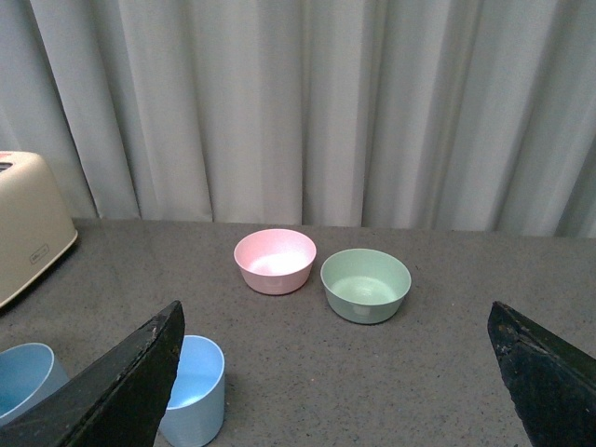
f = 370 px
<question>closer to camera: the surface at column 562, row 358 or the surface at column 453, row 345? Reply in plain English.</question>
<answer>From the camera's viewpoint, the closer of the surface at column 562, row 358 and the surface at column 453, row 345 is the surface at column 562, row 358.</answer>
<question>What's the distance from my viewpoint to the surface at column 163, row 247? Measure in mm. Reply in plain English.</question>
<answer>Seen from the camera, the surface at column 163, row 247 lies at a depth of 639 mm.</answer>
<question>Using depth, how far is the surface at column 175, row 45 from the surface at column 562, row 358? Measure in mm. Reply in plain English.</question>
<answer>The direct distance between the surface at column 175, row 45 and the surface at column 562, row 358 works out to 609 mm.</answer>
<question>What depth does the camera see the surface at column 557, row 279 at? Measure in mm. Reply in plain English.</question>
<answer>The camera depth at the surface at column 557, row 279 is 562 mm.</answer>
